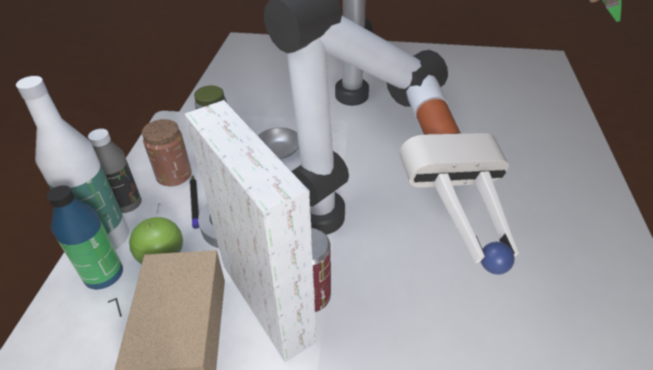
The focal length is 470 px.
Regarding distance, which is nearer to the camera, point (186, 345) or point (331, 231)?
point (186, 345)

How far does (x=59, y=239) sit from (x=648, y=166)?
228.2 cm

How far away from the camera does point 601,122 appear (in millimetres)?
2315

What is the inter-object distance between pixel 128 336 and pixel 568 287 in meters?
0.64

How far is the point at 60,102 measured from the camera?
8.169 feet

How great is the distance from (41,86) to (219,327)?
0.40 meters

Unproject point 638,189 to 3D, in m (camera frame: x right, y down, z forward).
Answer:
(1.302, 0.018, 1.966)

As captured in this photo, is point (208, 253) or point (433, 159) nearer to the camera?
point (433, 159)

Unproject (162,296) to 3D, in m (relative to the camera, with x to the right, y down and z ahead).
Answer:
(-0.220, 0.149, 0.630)

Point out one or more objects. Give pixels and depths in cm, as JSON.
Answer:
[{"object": "bottle", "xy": [71, 159], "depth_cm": 65.8}, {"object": "marker", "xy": [194, 203], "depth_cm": 84.8}, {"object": "box", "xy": [258, 225], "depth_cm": 47.2}, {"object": "bowl", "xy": [280, 141], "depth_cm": 99.1}]

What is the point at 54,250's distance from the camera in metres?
1.75

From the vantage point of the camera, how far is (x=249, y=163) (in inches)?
19.27

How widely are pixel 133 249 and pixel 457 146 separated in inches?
19.73

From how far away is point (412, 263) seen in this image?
30.01 inches

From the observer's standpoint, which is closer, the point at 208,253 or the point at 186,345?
the point at 186,345

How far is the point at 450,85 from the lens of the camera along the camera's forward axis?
45.49 inches

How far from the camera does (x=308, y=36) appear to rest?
0.58 m

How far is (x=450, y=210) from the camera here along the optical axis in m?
0.61
